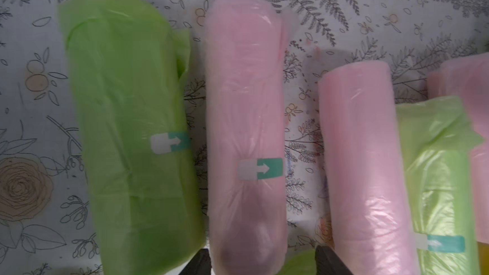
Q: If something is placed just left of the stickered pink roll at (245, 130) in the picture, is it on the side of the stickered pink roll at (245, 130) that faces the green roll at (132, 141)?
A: yes
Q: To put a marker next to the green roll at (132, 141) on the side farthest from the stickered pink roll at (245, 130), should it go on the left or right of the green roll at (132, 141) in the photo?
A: left
